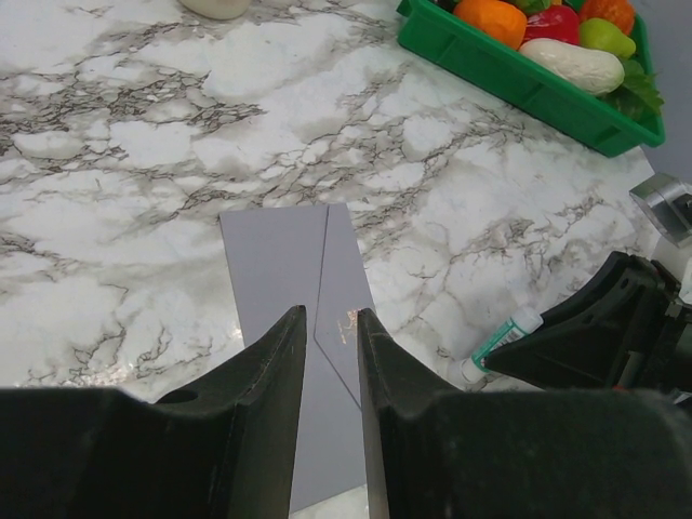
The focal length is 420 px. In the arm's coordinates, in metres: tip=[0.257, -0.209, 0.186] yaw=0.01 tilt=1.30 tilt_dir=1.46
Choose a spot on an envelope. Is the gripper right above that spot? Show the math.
Envelope: at (292, 256)
Where the gripper would land: (242, 380)
Offset right in the image ≈ 0.030 m
Offset up in the image ≈ 0.097 m
Image right, in the arm's axes = (cos(yaw), sin(yaw)) = (cos(0.01), sin(0.01)) = (1.000, 0.010)
Image up, in the arm's axes = (-sin(yaw), cos(yaw)) = (-0.010, 1.000)
Move = offset right × image right + offset up × image up = 0.030 × (1.000, 0.010) + 0.097 × (-0.010, 1.000) = (0.029, 0.097) m
Target = tip + move = (0.257, -0.209) + (0.029, 0.097) = (0.286, -0.112) m
Length of the move = √(0.029² + 0.097²) = 0.101 m
Lined up (within 0.02 m)? 0.101 ≥ 0.02, so no
